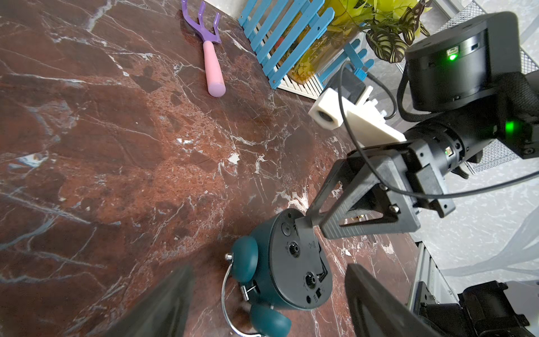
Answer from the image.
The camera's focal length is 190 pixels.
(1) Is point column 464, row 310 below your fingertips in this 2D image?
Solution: yes
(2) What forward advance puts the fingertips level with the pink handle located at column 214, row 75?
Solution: 9.5 inches
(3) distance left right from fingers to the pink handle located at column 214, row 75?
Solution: 3.1 inches to the left
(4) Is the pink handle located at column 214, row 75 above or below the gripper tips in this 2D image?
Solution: above
